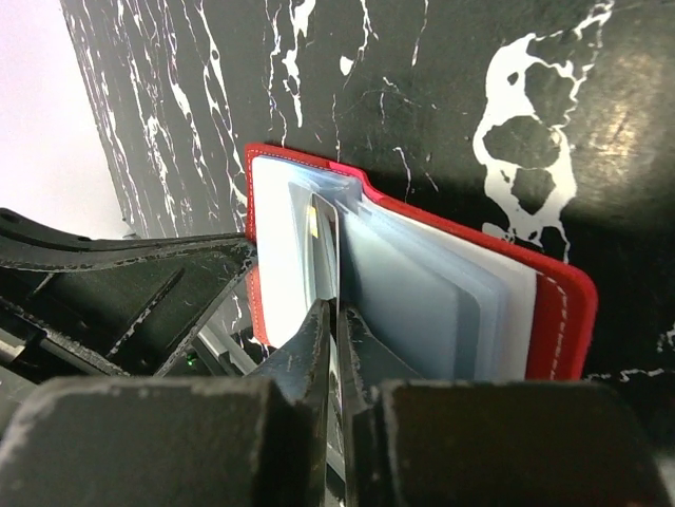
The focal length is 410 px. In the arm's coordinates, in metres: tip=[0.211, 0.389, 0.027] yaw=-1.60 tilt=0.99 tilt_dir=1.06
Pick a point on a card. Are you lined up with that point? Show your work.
Card: at (322, 238)
Where the gripper would land if it went straight down: (368, 298)
Offset right in the picture: about -0.018 m
Offset up in the picture: about 0.020 m
Picture right, in the arm's axes = (cos(yaw), sin(yaw)) = (cos(-1.60), sin(-1.60)) = (-0.029, -1.000)
Picture up, in the arm's axes = (-sin(yaw), cos(yaw)) = (1.000, -0.029)
Move = offset right * picture right + offset up * picture up = -0.018 * (-0.029, -1.000) + 0.020 * (1.000, -0.029) = (0.021, 0.017) m
Goal = tip + move = (0.211, 0.389) + (0.021, 0.017) = (0.232, 0.406) m
Length of the move = sqrt(0.021^2 + 0.017^2) = 0.027 m
Lined up (within 0.02 m)? 0.027 >= 0.02, so no
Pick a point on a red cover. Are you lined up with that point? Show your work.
Red cover: at (559, 318)
Where the gripper would land if it went straight down: (368, 298)
Offset right in the picture: about 0.069 m
Offset up in the picture: about 0.031 m, after correcting for the viewing angle (in raw pixels, the point is below the landing spot)
Picture right, in the arm's axes = (cos(yaw), sin(yaw)) = (cos(-1.60), sin(-1.60)) = (-0.029, -1.000)
Picture up, in the arm's axes = (-sin(yaw), cos(yaw)) = (1.000, -0.029)
Move = offset right * picture right + offset up * picture up = 0.069 * (-0.029, -1.000) + 0.031 * (1.000, -0.029) = (0.029, -0.070) m
Goal = tip + move = (0.211, 0.389) + (0.029, -0.070) = (0.240, 0.319) m
Length of the move = sqrt(0.029^2 + (-0.070)^2) = 0.076 m
Lined up (within 0.02 m)? 0.076 >= 0.02, so no
